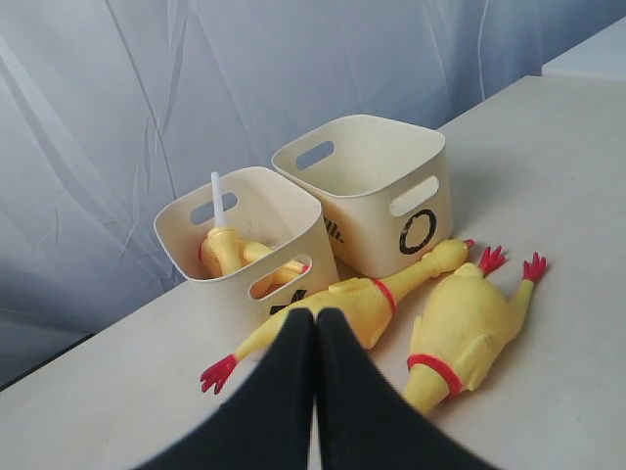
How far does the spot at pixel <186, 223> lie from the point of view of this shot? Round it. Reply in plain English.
About 71 cm from the camera.
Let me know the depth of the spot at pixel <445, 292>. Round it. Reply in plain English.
About 50 cm.
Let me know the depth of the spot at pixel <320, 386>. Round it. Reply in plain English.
Somewhere near 9 cm.
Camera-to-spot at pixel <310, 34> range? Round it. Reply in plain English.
Approximately 90 cm.
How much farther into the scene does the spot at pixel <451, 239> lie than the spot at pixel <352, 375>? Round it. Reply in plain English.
by 59 cm
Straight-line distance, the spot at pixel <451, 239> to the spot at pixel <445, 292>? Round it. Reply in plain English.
Somewhere around 20 cm.
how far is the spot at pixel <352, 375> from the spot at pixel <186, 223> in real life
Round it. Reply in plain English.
Around 65 cm, point to point.
